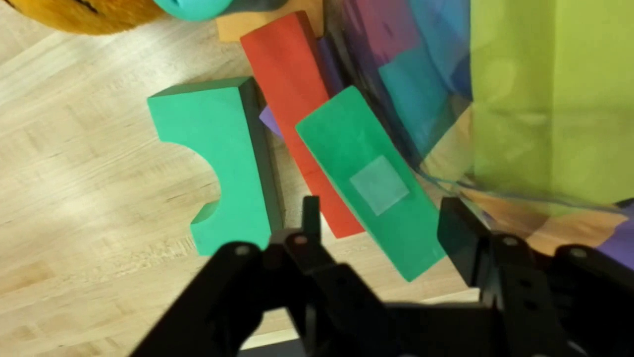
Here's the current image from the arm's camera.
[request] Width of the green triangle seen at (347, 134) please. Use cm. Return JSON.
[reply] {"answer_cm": 3.6}
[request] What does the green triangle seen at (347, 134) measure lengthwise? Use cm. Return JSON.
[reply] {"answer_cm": 10.1}
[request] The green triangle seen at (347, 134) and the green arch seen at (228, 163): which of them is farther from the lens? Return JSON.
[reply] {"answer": "green arch"}
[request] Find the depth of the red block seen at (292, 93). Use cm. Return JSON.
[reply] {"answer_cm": 21.9}
